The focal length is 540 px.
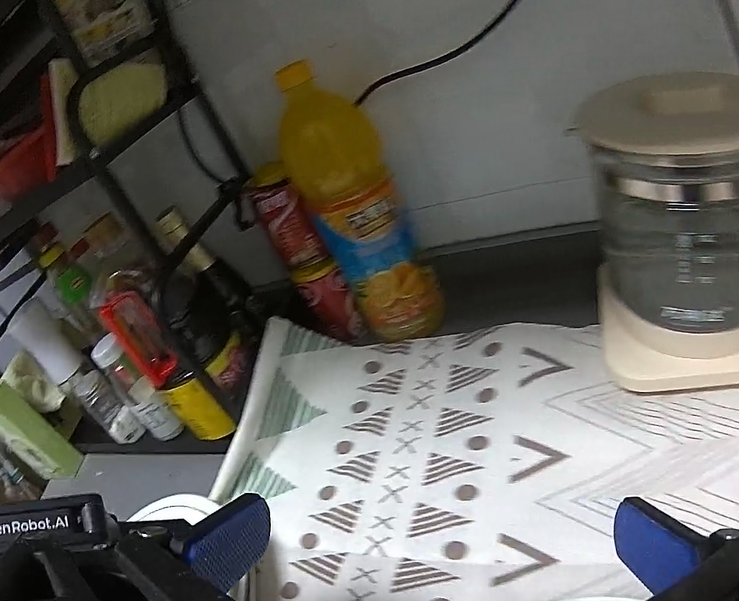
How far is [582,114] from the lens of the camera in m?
0.32

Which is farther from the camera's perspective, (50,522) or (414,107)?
(414,107)

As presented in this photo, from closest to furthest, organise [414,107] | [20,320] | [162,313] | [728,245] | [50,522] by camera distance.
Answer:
[50,522], [728,245], [162,313], [414,107], [20,320]

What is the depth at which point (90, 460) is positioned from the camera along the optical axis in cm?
61.7

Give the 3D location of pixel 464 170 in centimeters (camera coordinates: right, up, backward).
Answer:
(8.5, 12.1, -48.0)

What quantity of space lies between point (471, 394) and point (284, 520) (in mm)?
185

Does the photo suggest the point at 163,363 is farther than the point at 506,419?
Yes

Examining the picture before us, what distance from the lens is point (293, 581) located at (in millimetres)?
352

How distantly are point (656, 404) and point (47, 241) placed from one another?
26.43 inches

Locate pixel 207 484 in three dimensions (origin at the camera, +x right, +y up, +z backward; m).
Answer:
(-0.164, -0.175, -0.488)

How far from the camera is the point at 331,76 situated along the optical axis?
17.62 inches

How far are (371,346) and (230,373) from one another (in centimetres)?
14.0

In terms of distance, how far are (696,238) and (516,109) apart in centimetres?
21.2

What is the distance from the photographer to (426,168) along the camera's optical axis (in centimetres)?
48.9

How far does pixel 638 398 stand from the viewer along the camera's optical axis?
1.147ft

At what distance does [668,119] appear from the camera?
10.50 inches

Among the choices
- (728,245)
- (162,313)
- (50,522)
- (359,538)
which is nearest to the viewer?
(50,522)

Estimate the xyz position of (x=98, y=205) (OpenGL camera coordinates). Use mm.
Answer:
(-337, 124, -598)

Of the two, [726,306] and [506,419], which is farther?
[506,419]

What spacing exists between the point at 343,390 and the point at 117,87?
341 millimetres

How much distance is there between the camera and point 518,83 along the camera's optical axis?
41.1cm

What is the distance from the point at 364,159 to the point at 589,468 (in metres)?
0.29

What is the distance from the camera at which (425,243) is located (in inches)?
21.31
